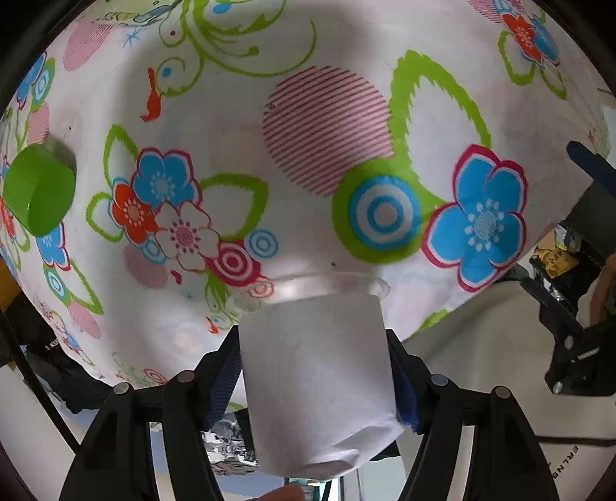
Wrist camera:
I want to know how far the point at 468,227 is from the camera. Use cm. Leave out the unit.
11.3
How far away does the point at 324,409 sit from the point where this was shot? Use cm. Leave out the unit.
7.0
Report the depth value at the point at 281,243. Use cm. Leave out the unit.
12.0
